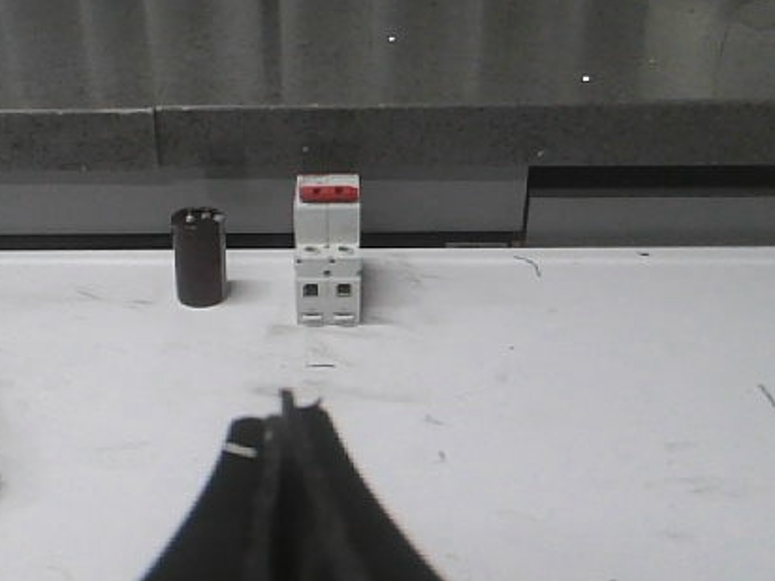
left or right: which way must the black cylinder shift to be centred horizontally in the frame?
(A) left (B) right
B
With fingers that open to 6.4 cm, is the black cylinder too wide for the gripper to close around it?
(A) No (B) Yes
A
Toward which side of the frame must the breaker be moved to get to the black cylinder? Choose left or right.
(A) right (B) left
B
